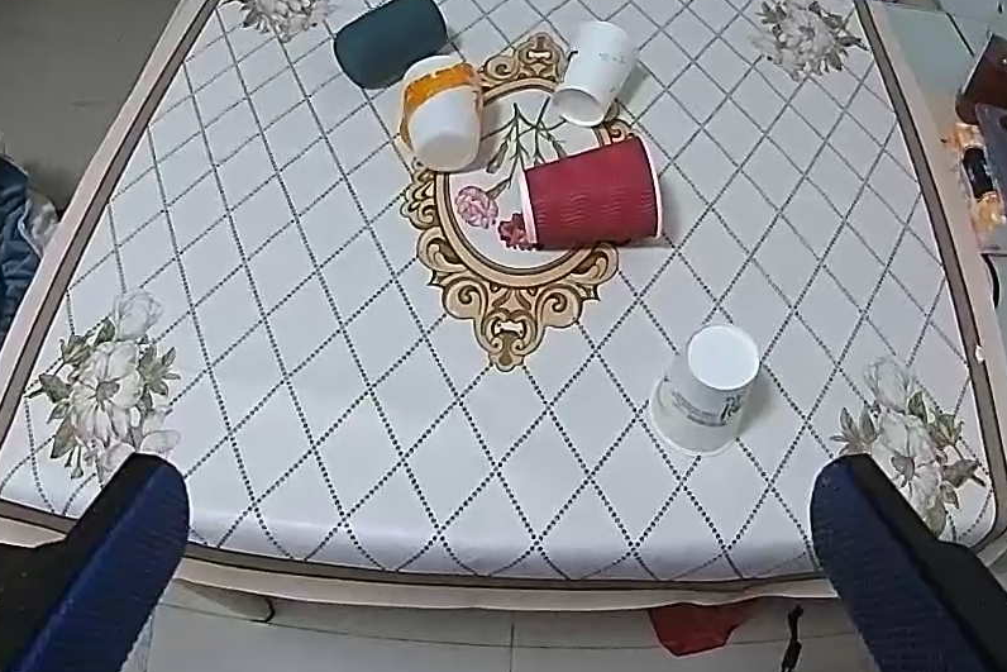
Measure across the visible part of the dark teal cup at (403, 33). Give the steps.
Real size ≈ 12.1 cm
Opposite edges: (342, 70), (441, 11)
Size in the image = sqrt((441 - 342)^2 + (70 - 11)^2) = 115 px
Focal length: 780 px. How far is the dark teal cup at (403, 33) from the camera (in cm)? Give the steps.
Distance from the camera = focal length * real size / size in the image = 780 * 12.1 / 115 = 82.1 cm
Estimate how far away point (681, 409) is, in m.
0.53
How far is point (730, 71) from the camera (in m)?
0.83
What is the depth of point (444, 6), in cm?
89.9
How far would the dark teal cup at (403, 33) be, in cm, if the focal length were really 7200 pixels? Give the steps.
Distance from the camera = focal length * real size / size in the image = 7200 * 12.1 / 115 = 757.6 cm
